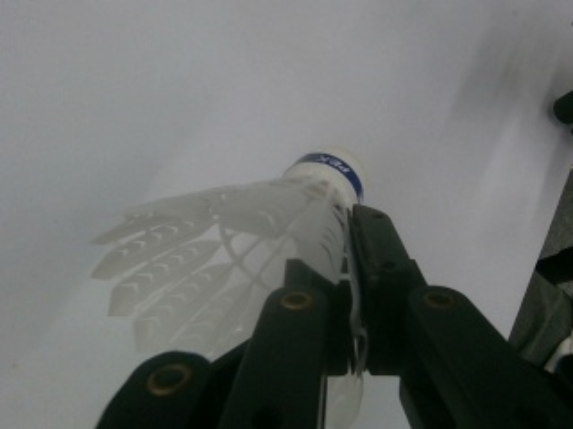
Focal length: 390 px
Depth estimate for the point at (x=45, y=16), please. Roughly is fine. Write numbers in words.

Twenty-two centimetres.

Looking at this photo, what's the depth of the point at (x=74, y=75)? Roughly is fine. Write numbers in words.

Twenty-two centimetres.

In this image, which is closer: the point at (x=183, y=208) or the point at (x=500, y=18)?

The point at (x=183, y=208).

